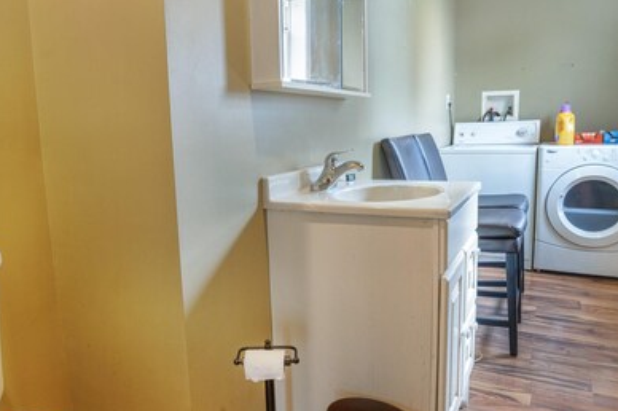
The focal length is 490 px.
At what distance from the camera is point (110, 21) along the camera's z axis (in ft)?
3.93

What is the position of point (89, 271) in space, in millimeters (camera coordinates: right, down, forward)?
(-630, 189, 1366)

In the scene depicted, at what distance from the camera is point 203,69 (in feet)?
4.11

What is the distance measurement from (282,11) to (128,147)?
24.3 inches

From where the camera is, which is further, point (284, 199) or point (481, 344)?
point (481, 344)

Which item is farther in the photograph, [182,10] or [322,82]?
[322,82]

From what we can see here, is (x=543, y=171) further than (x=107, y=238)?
Yes

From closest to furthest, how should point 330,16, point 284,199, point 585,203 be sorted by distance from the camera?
point 284,199, point 330,16, point 585,203

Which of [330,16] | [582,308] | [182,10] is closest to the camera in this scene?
[182,10]

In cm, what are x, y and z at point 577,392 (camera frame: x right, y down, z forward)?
(105, 74, 206)

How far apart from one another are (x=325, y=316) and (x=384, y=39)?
4.99ft

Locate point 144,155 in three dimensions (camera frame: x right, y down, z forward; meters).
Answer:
(-0.41, -0.12, 1.20)

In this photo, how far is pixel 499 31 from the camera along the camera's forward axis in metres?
4.15

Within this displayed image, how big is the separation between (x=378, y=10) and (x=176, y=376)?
6.13 feet

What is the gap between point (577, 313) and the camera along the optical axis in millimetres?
2890

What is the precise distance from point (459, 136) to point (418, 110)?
1.06 m

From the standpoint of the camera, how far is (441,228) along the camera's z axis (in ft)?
4.42

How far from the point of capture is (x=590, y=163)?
336 centimetres

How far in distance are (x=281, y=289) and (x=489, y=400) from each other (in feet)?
3.31

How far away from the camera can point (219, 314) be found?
1.36 meters

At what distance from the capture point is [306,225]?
4.98ft

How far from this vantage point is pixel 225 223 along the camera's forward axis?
136 centimetres

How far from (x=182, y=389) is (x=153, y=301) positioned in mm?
240
